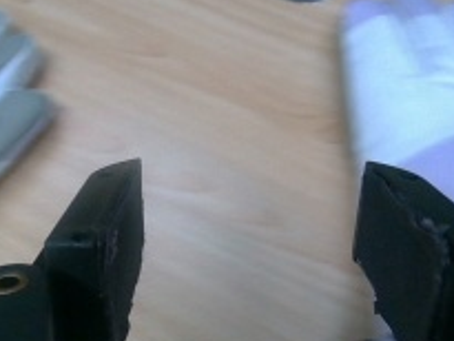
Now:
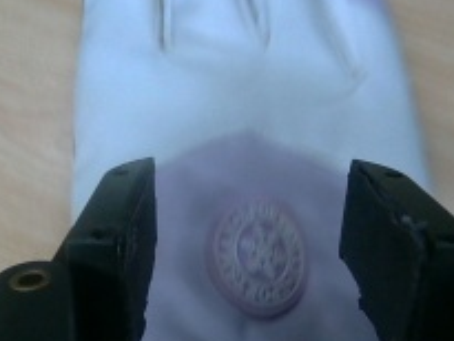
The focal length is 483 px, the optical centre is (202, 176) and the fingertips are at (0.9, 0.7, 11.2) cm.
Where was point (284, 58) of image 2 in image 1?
out of view
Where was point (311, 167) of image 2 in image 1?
out of view
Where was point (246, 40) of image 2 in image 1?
out of view
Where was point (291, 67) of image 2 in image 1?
out of view
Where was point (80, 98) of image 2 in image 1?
[360, 103]
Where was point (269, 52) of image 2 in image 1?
out of view
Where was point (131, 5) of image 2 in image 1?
[394, 47]
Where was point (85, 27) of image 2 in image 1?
[352, 59]
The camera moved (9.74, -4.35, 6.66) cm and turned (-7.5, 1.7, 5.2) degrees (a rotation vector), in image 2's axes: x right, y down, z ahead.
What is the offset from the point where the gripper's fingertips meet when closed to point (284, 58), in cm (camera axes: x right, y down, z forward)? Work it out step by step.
Same point in image 1: out of view, so can't triangulate
Depth by eye ≈ 13.0 cm
Right of the camera = (x − centre x) × depth ÷ focal length = (284 − 202) × 13.0 ÷ 483 = 2.2 cm
Down from the camera = (y − centre y) × depth ÷ focal length = (58 − 176) × 13.0 ÷ 483 = -3.2 cm
From the fingertips = (right, down, depth) − fingertips = (2.2, -3.2, 13.0) − (0.9, 0.7, 11.2) = (1.3, -3.9, 1.8) cm
If I closed now, would that point be between the fingertips? no
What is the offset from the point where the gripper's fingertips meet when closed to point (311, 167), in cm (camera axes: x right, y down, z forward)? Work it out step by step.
Same point in image 1: out of view, so can't triangulate
Depth by eye ≈ 11.2 cm
Right of the camera = (x − centre x) × depth ÷ focal length = (311 − 202) × 11.2 ÷ 483 = 2.5 cm
Down from the camera = (y − centre y) × depth ÷ focal length = (167 − 176) × 11.2 ÷ 483 = -0.2 cm
From the fingertips = (right, down, depth) − fingertips = (2.5, -0.2, 11.2) − (0.9, 0.7, 11.2) = (1.6, -0.9, 0.0) cm
If I closed now, would that point be between the fingertips? yes
